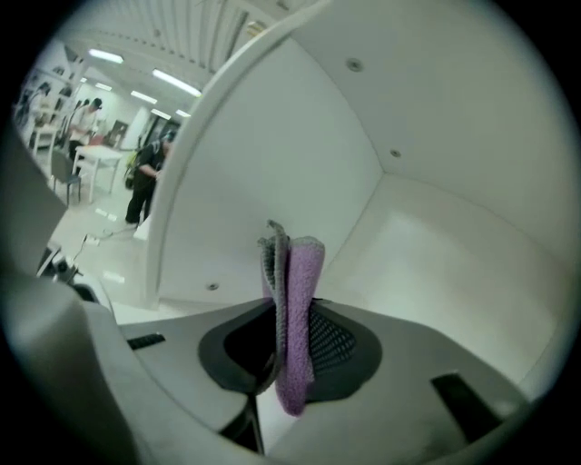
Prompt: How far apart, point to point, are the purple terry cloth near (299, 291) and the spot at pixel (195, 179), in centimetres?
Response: 12.0

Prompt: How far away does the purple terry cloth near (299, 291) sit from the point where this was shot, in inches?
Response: 3.5

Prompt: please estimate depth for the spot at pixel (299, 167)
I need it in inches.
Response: 5.6

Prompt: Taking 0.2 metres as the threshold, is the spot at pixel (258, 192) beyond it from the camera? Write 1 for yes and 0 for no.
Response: 0

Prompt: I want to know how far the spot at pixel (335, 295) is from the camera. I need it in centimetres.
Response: 22.5

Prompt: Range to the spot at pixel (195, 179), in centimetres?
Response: 9.7

